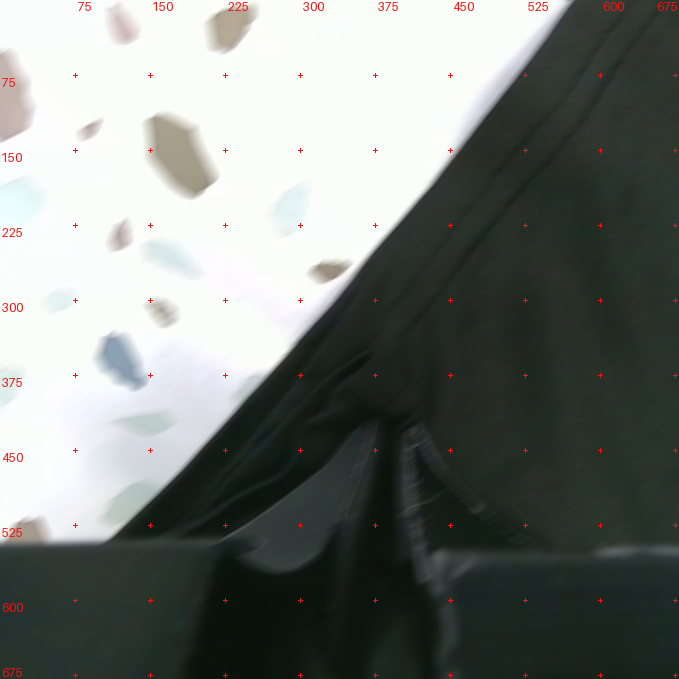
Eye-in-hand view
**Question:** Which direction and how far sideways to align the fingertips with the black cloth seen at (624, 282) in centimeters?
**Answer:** right: 6.3

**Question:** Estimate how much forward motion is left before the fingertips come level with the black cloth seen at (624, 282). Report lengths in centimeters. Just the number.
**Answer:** 3.0

